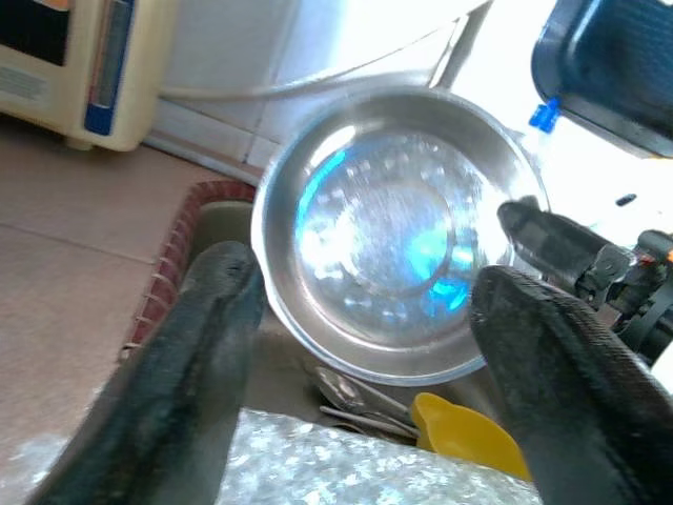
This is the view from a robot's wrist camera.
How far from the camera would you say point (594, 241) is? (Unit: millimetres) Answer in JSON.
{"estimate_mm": 189}
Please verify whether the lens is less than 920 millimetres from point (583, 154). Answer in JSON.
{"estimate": true}
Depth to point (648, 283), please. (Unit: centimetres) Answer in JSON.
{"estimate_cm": 18.9}
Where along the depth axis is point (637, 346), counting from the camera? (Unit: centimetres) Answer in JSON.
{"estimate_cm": 18.5}
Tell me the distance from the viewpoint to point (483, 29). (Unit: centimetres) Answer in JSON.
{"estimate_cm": 48.3}
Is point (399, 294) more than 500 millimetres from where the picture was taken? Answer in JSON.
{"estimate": false}
